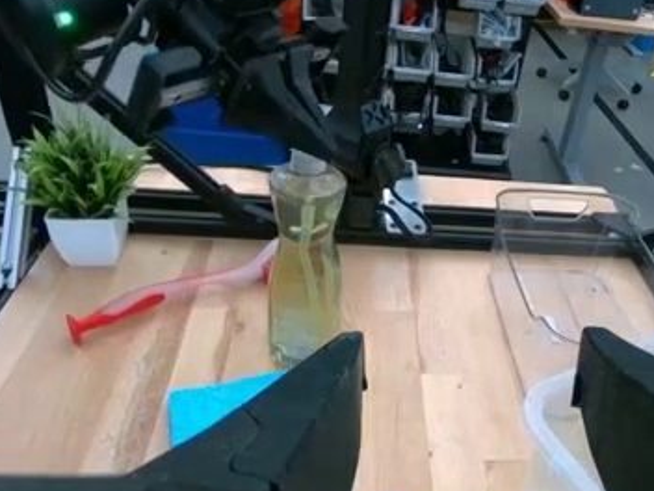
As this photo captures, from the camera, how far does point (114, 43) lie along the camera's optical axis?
0.395 m

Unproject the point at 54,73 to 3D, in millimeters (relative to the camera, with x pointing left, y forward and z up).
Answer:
(169, 402, 108)

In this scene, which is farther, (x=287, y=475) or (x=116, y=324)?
(x=116, y=324)

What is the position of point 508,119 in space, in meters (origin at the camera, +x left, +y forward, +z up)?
(-0.743, 2.387, 0.514)

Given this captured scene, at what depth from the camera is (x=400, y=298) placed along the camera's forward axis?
0.676 meters

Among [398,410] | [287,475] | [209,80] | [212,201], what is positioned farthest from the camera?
[212,201]

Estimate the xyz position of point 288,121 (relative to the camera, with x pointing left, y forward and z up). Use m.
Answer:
(0.024, 0.409, 0.083)

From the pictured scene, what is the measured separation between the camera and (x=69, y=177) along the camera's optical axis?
2.095 feet

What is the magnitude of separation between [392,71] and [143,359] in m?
1.901

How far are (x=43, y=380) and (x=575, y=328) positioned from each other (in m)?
0.532

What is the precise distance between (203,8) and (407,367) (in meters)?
0.367

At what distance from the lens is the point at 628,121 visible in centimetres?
325.0

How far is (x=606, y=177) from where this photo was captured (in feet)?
8.940

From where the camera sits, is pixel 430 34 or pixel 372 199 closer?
pixel 372 199

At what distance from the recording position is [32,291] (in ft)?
2.206

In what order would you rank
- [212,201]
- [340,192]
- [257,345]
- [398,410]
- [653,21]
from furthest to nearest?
[653,21]
[212,201]
[257,345]
[398,410]
[340,192]

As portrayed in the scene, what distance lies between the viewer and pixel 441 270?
720 millimetres

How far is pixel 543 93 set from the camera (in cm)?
349.3

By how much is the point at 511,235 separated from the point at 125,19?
52.3cm

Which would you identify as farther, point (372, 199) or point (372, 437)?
point (372, 199)

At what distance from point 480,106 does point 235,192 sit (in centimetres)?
186.7

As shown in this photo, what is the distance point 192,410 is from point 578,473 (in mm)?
326

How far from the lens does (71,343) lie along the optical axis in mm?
610
